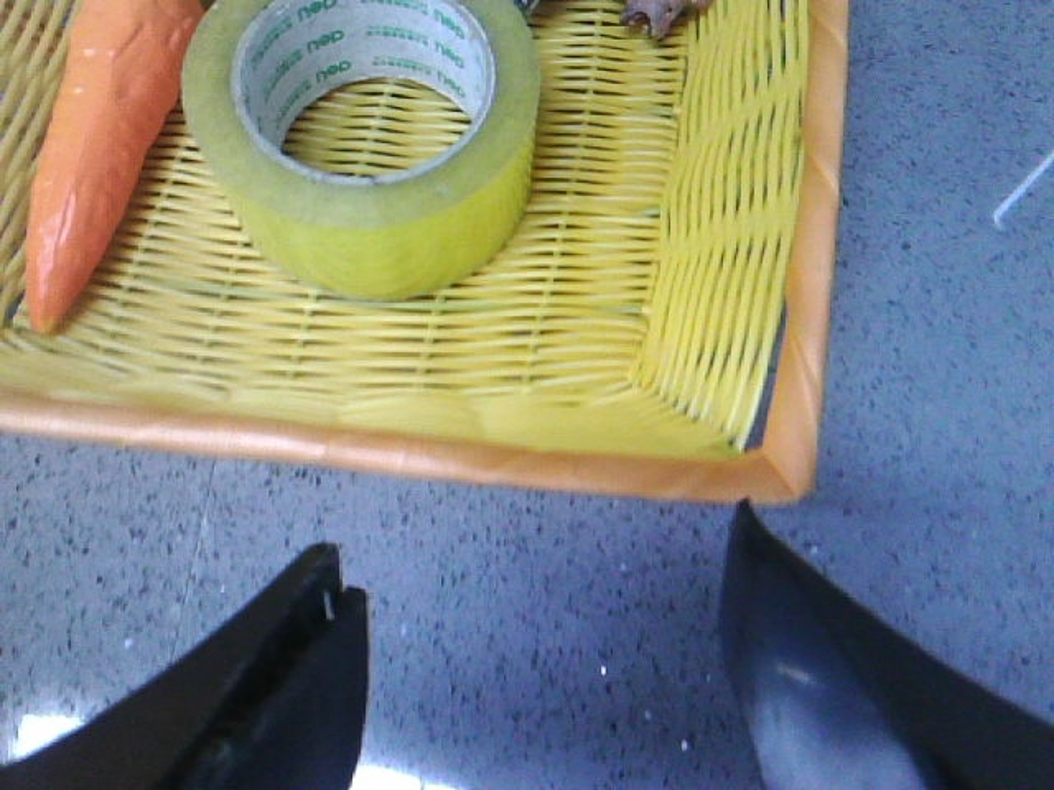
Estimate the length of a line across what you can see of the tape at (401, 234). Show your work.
True size: about 10.1 cm
Edges: (201, 149), (532, 149)
Size in pixels = 532 - 201 = 331 px
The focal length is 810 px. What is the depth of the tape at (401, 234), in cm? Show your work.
Distance = focal length * true size / size in pixels = 810 * 10.1 / 331 = 24.7 cm
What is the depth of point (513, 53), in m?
0.27
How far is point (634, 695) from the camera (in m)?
0.25
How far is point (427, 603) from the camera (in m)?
0.26
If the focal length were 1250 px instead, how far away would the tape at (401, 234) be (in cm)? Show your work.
Distance = focal length * true size / size in pixels = 1250 * 10.1 / 331 = 38.1 cm
